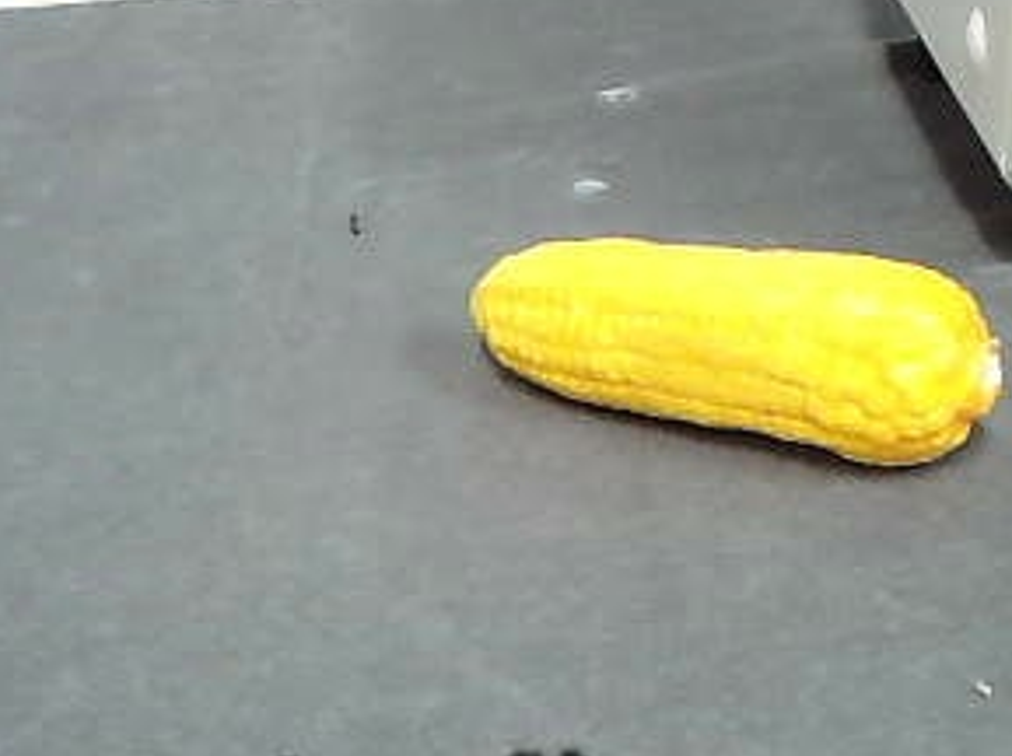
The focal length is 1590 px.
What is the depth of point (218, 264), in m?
0.483
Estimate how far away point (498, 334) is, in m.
0.398
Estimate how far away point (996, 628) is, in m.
0.315
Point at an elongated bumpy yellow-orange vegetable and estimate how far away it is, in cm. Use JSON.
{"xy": [863, 358], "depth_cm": 34.3}
